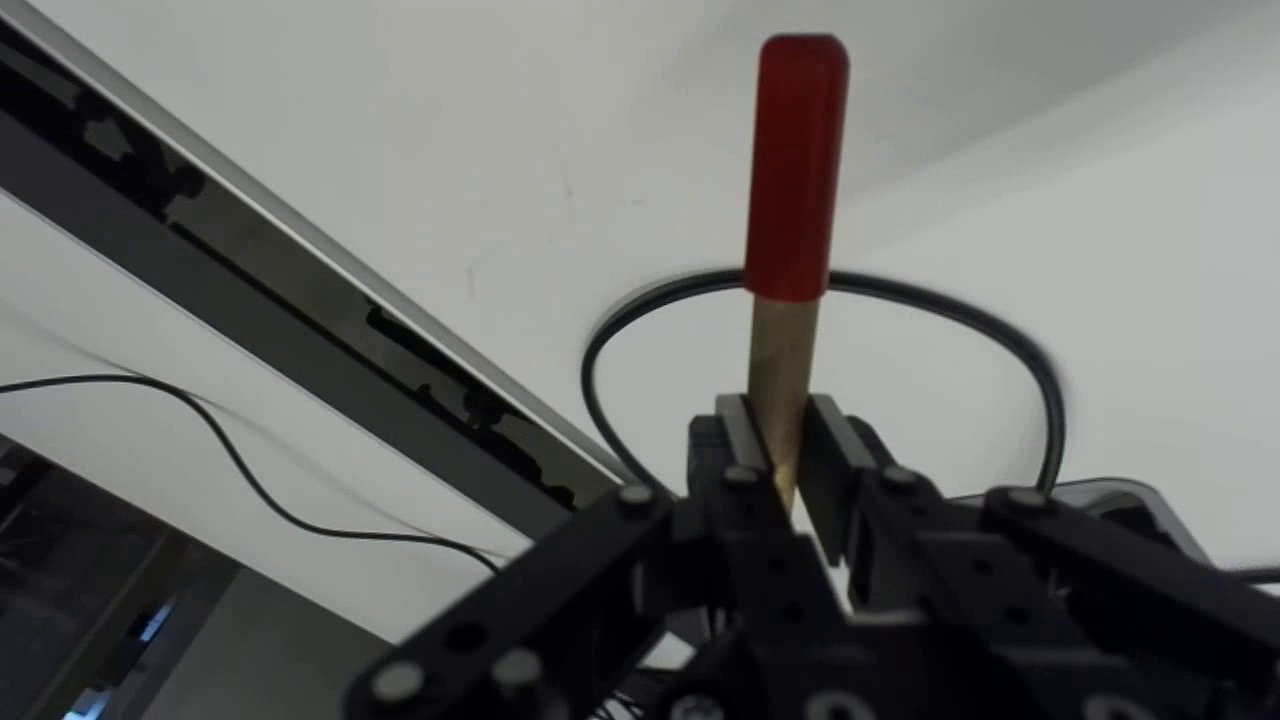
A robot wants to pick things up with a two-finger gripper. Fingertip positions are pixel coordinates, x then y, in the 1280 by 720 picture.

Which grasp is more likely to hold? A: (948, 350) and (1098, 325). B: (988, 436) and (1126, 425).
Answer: B

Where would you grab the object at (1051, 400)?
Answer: [[1016, 411], [1095, 409]]

